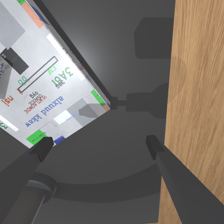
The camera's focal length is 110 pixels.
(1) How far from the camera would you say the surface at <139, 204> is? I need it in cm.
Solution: Around 31.5 cm.
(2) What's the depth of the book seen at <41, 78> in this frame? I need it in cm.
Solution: Roughly 13.7 cm from the viewpoint.
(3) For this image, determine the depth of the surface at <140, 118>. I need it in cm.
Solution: Somewhere near 19.5 cm.
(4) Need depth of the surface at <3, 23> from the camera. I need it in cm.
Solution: It's about 11.3 cm away.
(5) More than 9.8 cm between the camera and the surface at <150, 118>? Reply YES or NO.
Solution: YES
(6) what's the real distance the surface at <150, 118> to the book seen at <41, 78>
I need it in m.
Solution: roughly 0.172 m
